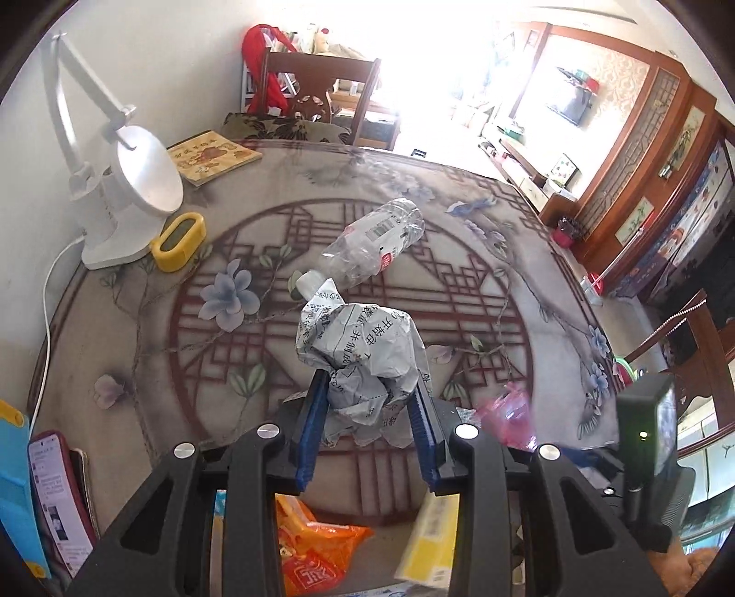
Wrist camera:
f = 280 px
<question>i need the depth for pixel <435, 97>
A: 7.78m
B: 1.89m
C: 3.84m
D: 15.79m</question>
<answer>C</answer>
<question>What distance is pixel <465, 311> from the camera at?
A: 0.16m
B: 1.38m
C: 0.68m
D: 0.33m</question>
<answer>D</answer>
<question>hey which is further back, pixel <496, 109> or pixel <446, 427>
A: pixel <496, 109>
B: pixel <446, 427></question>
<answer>A</answer>
